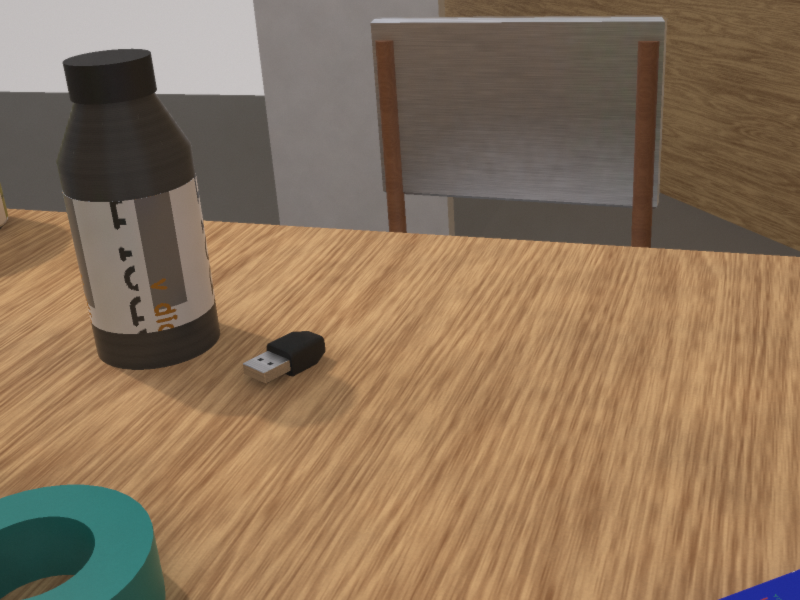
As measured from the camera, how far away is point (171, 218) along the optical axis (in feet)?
1.15

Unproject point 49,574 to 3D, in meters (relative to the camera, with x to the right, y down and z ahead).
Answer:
(-0.093, 0.073, 0.263)

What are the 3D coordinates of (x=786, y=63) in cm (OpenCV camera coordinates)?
(102.0, -62.4, 261.3)

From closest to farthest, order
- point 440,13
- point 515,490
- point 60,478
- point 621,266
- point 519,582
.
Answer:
point 519,582
point 515,490
point 60,478
point 621,266
point 440,13

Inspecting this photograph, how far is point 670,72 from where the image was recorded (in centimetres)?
305.4

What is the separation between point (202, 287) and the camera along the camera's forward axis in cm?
37.1

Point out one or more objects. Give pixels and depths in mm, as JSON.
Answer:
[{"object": "bottle", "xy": [135, 215], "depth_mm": 344}]

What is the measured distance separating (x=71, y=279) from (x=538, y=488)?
26.3 cm

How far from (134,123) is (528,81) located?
3.678 feet

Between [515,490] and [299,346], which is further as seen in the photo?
[299,346]

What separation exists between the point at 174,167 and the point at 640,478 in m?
0.19

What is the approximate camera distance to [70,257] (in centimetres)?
48.1

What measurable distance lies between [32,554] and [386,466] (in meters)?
0.10

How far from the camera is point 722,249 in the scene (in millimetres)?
2767

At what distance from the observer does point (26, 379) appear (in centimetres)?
36.8

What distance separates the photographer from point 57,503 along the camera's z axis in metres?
0.26

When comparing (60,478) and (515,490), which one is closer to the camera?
(515,490)

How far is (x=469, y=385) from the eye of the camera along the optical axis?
342 millimetres
